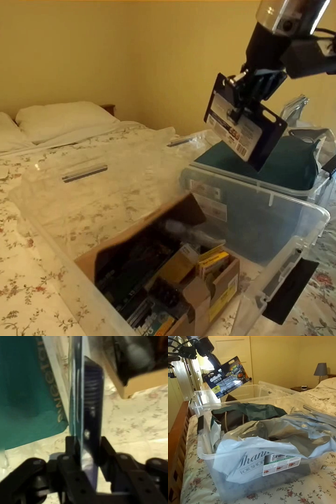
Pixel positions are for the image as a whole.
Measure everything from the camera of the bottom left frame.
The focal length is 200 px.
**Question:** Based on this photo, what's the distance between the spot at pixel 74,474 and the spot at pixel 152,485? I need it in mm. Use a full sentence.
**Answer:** A straight line from the spot at pixel 74,474 to the spot at pixel 152,485 would be 37 mm long.

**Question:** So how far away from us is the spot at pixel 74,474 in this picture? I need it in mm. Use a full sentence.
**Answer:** From the lens, the spot at pixel 74,474 is about 101 mm away.

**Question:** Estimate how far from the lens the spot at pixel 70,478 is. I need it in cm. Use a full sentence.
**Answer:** The spot at pixel 70,478 sits 9.8 cm from the camera.

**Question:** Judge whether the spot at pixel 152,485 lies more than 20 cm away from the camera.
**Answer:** No.

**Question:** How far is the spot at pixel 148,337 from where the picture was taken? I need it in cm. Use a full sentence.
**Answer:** The camera is separated from the spot at pixel 148,337 by 41.5 cm.

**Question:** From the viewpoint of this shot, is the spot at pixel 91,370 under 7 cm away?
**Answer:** No.

